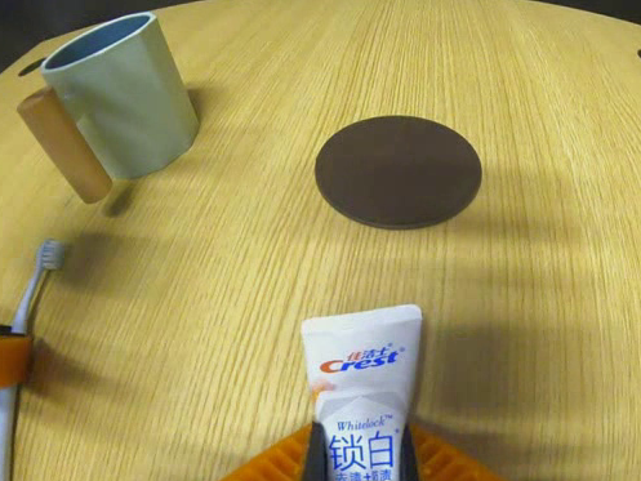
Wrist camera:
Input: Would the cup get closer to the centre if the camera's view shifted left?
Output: yes
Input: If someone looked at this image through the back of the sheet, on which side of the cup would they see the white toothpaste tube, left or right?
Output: left
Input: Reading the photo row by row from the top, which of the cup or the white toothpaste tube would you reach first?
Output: the cup
